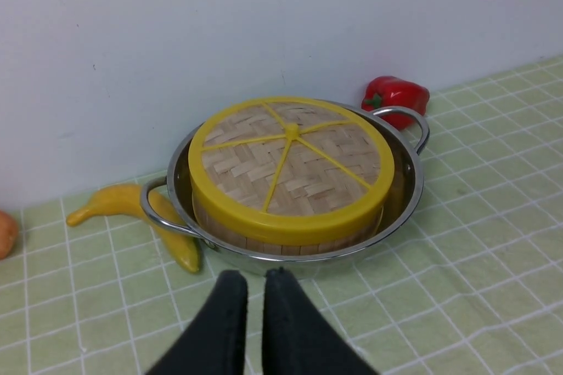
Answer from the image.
Q1. If this photo were printed on thin paper and held up to a light, would the yellow banana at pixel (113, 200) look to the right or left of the woven lid when seen from the back?
A1. right

Q2. An arrow drawn on the photo from the woven lid to the yellow banana points which way horizontally, left or right?
A2. left

